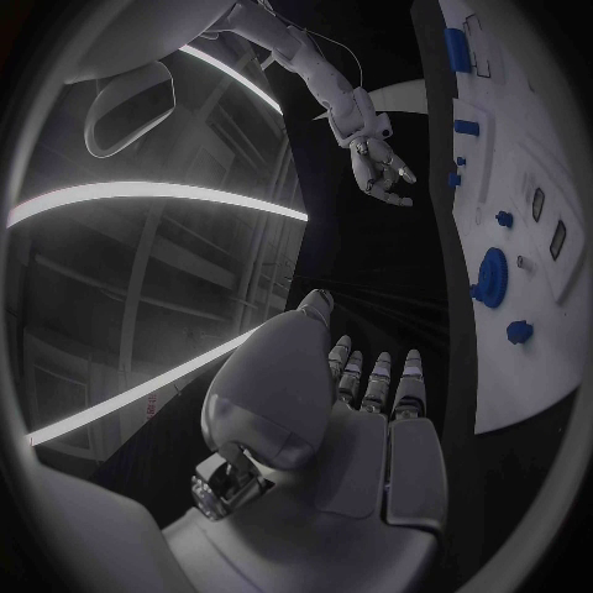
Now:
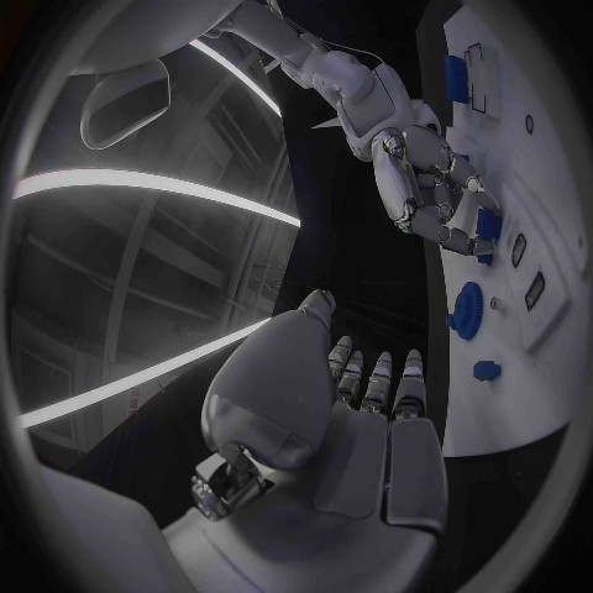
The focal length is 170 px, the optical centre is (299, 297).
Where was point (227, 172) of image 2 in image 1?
[231, 173]
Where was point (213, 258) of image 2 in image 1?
[222, 260]
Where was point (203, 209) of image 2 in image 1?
[209, 212]
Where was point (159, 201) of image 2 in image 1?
[166, 209]
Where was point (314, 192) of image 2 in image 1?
[320, 184]
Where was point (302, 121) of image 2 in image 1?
[303, 114]
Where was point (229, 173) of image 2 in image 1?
[232, 174]
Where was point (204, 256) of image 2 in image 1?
[213, 259]
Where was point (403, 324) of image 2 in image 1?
[418, 309]
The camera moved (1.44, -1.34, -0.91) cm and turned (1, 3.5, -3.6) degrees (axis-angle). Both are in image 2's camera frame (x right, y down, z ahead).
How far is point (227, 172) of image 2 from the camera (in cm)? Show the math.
Match in image 1: (231, 173)
Lens distortion: too large to triangulate
Estimated depth ~ 217.5 cm
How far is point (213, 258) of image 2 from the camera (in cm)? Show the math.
Match in image 1: (222, 260)
Lens distortion: too large to triangulate
Estimated depth ~ 224.7 cm
